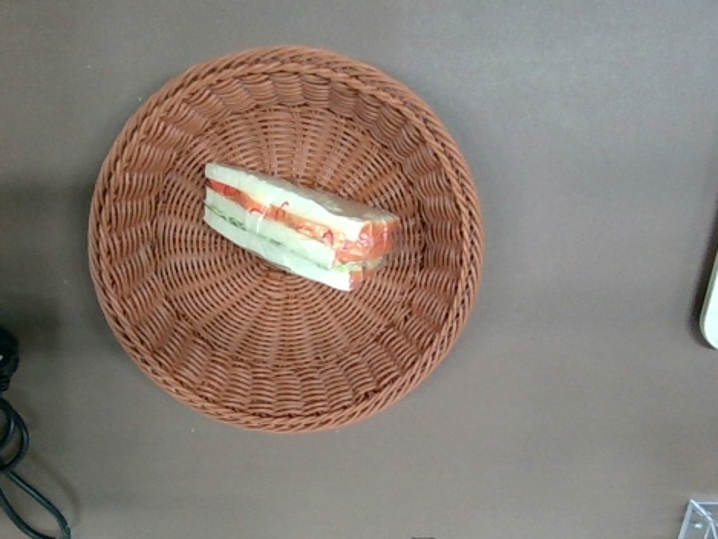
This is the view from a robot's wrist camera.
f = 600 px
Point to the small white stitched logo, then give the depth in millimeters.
I don't see any small white stitched logo in this image.
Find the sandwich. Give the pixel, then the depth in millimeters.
<299, 224>, 389mm
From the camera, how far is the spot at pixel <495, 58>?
475mm
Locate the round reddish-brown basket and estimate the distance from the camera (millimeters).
<276, 369>, 517mm
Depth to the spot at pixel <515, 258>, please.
520mm
